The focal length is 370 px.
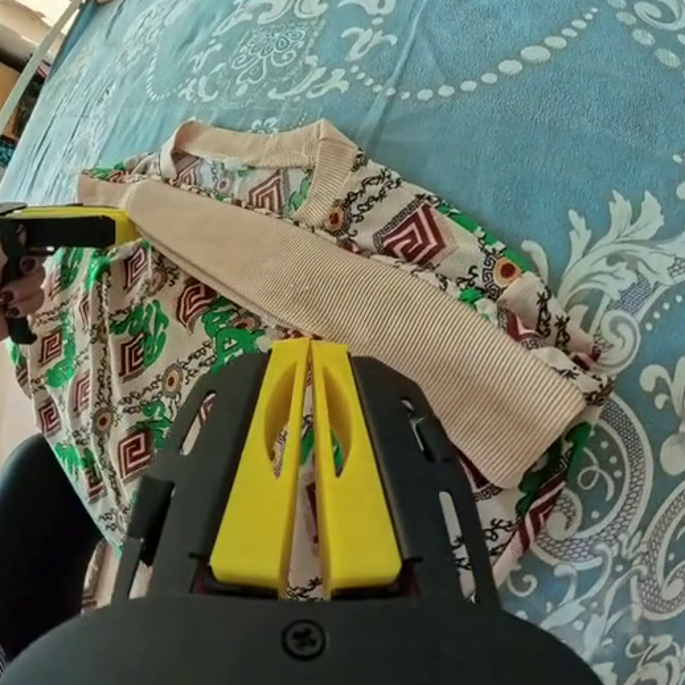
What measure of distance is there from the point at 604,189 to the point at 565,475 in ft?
0.614

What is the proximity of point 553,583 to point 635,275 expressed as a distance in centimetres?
19.9

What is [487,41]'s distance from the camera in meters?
0.264

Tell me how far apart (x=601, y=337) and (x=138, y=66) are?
34.68 inches

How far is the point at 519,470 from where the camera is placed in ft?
0.616

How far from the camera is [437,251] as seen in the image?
24.7 cm

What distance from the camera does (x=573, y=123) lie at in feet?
0.734

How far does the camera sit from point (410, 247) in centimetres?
25.6

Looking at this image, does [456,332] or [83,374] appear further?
[83,374]

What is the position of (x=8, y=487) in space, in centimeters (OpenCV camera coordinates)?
(-53.3, 23.3, 41.4)

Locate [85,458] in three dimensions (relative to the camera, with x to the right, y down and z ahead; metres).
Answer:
(-0.321, 0.145, 0.381)

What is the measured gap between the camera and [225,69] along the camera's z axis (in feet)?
1.375

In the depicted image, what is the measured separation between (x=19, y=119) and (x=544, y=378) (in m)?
3.618

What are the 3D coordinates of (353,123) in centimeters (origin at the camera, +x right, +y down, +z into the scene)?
(1.4, -20.2, 31.1)

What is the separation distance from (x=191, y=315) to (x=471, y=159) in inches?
11.20

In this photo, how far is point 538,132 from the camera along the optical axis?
0.235 m

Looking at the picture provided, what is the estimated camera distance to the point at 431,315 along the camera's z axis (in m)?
0.211

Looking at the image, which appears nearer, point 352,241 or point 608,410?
point 608,410

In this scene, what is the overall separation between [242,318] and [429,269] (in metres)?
0.161

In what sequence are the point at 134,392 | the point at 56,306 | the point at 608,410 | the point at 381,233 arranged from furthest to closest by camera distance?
the point at 56,306
the point at 134,392
the point at 381,233
the point at 608,410

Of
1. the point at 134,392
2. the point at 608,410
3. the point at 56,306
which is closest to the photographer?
the point at 608,410

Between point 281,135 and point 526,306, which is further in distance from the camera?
point 281,135

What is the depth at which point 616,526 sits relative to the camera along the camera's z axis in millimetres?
175
